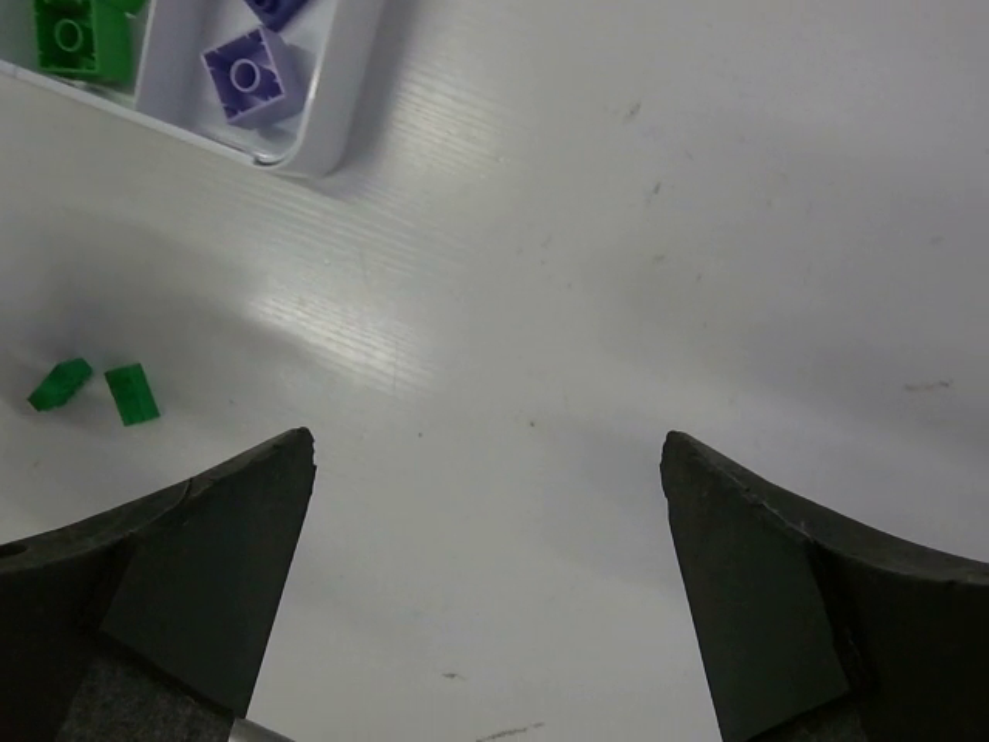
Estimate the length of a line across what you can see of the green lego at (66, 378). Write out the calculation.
Actual span ≈ 3.6 cm
Edges: (39, 411), (83, 359)
Apparent span = √((83 - 39)² + (411 - 359)²) = 68 px
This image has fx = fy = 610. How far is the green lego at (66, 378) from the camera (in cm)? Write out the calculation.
Distance = focal length × actual span / apparent span = 610 × 3.6 / 68 = 32.3 cm
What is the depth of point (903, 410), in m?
0.28
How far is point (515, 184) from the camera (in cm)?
28.1
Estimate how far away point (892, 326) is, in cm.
26.8
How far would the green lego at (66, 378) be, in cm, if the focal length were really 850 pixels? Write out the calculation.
Distance = focal length × actual span / apparent span = 850 × 3.6 / 68 = 45.0 cm
